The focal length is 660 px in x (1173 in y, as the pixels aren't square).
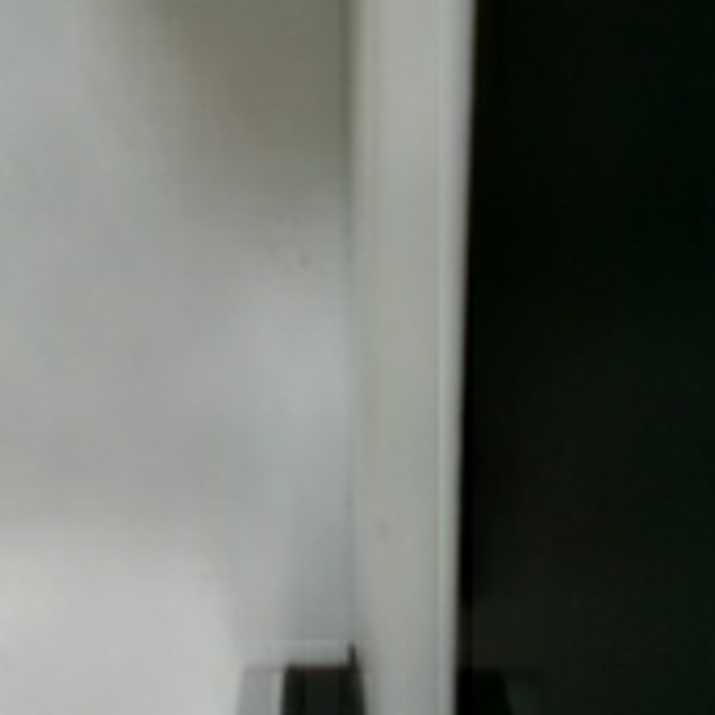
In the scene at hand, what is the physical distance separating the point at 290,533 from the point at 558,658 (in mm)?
34

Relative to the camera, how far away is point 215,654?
0.071 m

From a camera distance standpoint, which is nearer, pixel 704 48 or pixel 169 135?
pixel 169 135

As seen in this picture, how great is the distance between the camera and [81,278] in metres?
0.062

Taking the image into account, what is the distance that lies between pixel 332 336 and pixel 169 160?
0.72 inches

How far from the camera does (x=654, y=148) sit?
8.5cm

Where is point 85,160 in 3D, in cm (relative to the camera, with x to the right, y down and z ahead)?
(-2.5, -1.0, 6.0)

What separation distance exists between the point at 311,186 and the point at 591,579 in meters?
0.042

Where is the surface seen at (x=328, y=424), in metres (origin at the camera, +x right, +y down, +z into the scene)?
(-0.003, 0.004, 0.068)

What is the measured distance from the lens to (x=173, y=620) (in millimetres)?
70

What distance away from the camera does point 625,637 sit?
8.0 centimetres

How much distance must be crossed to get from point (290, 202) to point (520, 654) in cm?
4.1

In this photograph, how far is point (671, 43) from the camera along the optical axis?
0.083 meters

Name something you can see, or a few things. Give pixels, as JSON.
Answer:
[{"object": "blurred white strip", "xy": [416, 324]}]

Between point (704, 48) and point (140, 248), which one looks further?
point (704, 48)

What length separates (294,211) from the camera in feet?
0.208

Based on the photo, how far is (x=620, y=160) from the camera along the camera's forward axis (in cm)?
8.1
